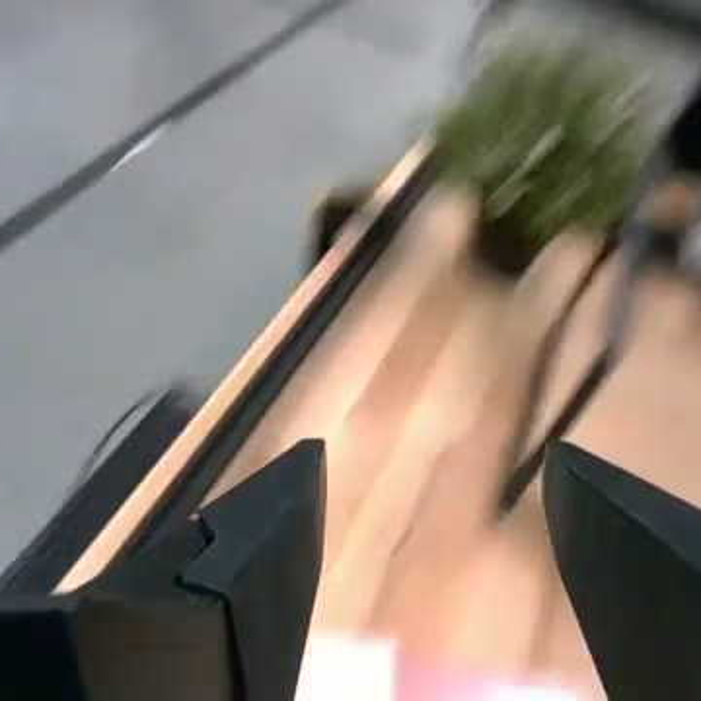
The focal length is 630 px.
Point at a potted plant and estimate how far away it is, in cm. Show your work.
Pixel: (540, 145)
Opposite edges: (492, 56), (591, 231)
Apparent size = √((591 − 492)² + (231 − 56)²) = 201 px
Real size ≈ 15.4 cm
Depth = focal length × real size ÷ apparent size = 630 × 15.4 ÷ 201 = 48.3 cm
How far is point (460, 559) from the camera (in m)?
0.426
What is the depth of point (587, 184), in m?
0.467
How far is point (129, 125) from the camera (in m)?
2.044
